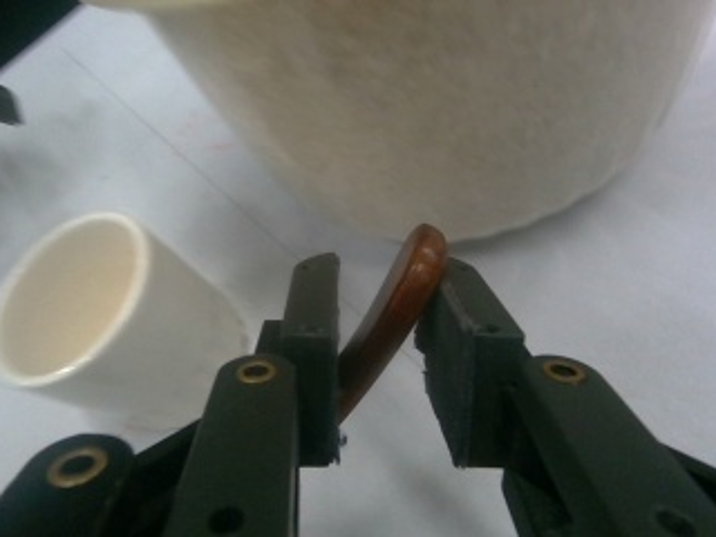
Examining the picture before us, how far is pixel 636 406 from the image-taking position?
149mm

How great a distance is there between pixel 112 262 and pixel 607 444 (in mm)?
174

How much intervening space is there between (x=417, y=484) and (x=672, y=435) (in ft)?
0.249

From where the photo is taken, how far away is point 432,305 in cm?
9.5

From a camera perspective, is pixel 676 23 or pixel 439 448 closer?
pixel 676 23

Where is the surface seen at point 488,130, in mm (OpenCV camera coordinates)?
(33, -34, 123)

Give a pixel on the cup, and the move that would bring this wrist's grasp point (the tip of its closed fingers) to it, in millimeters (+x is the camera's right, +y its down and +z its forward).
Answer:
(88, 303), offset (-110, 7, 73)

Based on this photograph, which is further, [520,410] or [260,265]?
[260,265]

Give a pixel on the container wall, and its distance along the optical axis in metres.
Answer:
[424, 101], 0.114 metres

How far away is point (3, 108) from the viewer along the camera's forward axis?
11.02 inches

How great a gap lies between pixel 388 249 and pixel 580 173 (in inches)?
3.14

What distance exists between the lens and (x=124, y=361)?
14.4 cm

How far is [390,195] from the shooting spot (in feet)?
0.486

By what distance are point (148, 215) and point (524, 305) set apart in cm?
20.4

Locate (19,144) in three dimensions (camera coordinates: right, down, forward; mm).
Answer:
(-256, -94, 353)

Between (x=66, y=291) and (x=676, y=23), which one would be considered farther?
(x=66, y=291)

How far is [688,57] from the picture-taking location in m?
0.142

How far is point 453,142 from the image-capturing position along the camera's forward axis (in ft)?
0.412

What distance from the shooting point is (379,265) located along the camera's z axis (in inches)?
7.95
